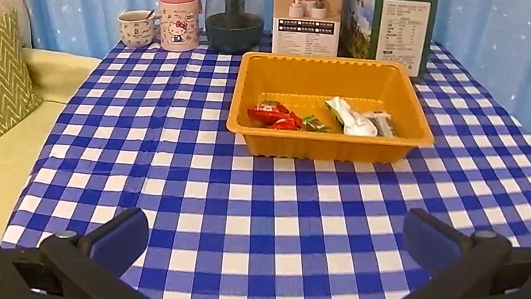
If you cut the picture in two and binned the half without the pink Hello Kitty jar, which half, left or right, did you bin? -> Right.
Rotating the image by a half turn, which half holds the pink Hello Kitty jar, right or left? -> Right.
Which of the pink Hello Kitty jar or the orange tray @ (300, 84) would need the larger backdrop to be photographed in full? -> The orange tray.
